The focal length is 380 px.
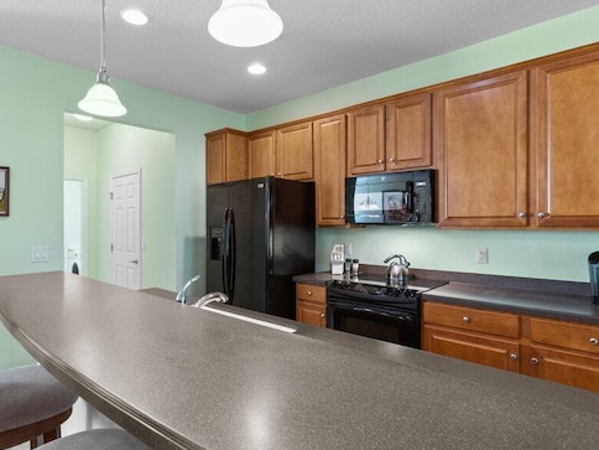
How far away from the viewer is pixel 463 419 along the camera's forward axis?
555mm

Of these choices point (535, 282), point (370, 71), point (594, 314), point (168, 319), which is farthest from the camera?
point (370, 71)

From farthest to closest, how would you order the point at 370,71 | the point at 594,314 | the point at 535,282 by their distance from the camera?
the point at 370,71
the point at 535,282
the point at 594,314

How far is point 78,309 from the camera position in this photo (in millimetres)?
1213

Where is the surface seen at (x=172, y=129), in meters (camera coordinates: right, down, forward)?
(-1.31, -0.98, 3.94)

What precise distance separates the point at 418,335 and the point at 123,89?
3.29m

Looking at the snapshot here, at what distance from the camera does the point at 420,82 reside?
3.30m

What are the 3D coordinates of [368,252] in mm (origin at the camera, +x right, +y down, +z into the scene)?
(645, 262, 3672)

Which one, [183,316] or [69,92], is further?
[69,92]

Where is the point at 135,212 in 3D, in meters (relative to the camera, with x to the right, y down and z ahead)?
(-2.10, -0.15, 4.84)

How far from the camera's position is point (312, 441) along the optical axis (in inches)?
18.9

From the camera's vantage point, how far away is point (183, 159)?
4.07m

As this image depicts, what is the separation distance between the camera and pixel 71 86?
10.5 feet

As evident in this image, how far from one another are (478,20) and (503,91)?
0.49 m

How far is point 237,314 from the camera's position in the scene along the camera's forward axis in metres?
1.79

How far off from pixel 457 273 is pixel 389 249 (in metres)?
0.62

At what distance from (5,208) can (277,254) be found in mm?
2150

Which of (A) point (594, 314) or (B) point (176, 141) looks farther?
(B) point (176, 141)

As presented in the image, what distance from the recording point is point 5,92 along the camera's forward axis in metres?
2.84

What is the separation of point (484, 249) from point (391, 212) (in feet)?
2.44

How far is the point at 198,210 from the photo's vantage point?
4210mm

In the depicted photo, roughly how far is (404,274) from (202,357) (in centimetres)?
257

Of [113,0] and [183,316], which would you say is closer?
[183,316]
